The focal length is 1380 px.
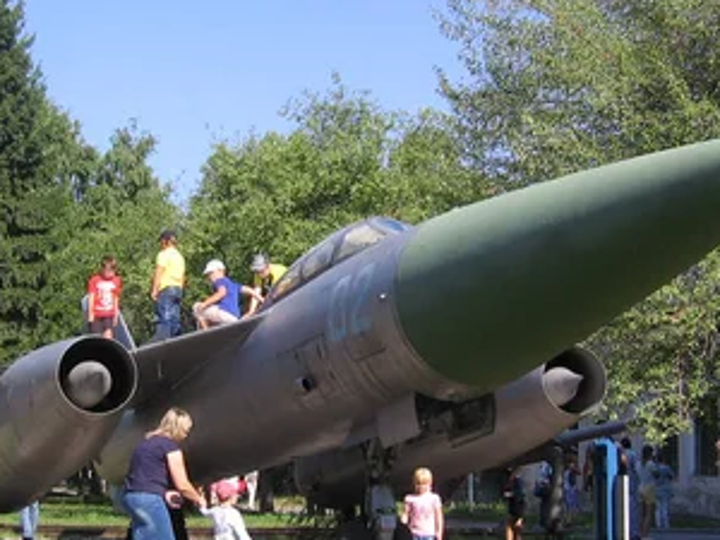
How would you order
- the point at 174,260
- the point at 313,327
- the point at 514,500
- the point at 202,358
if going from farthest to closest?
1. the point at 514,500
2. the point at 174,260
3. the point at 202,358
4. the point at 313,327

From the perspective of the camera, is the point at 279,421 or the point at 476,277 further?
the point at 279,421

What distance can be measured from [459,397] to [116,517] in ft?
61.8

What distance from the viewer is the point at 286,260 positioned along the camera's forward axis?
3381 cm

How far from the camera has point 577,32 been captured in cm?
1722

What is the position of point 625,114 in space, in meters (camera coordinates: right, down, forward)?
(3.01, -1.77, 15.77)

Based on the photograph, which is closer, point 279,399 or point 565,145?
point 279,399

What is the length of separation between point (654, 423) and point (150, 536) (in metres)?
6.99

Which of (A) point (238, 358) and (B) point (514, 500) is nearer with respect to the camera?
(A) point (238, 358)

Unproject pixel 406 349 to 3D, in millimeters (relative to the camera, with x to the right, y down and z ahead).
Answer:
(288, 489, 8543)

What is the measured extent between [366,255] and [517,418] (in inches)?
103

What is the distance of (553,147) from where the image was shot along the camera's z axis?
16029mm

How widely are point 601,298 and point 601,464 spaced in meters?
2.38

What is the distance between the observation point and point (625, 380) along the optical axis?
14.9 meters

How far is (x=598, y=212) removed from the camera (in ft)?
22.6

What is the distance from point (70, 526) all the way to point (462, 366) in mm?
12177

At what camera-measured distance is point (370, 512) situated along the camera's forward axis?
10.1 m

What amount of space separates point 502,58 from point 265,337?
921 centimetres

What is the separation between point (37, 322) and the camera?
109 ft

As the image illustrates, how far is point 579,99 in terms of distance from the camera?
1701 centimetres

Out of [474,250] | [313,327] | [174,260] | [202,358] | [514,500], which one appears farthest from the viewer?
[514,500]

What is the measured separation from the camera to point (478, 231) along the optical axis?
7.75m

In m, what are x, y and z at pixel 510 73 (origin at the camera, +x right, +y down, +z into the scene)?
(2.02, -2.65, 18.63)
